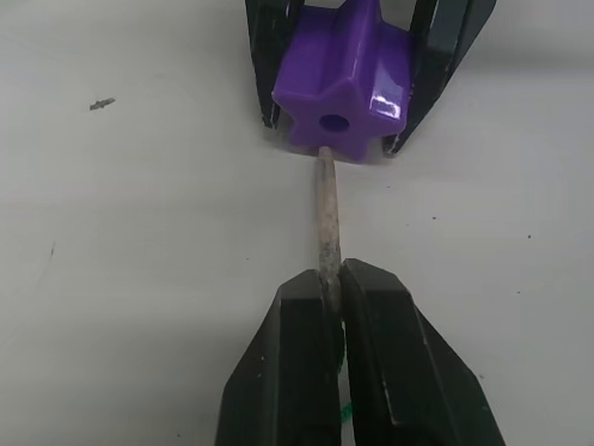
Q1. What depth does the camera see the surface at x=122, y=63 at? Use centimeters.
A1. 14.6

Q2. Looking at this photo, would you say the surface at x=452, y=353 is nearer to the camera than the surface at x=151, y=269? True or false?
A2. True

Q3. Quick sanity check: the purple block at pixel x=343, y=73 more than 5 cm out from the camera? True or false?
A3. True

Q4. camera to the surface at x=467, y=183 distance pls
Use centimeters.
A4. 12.9

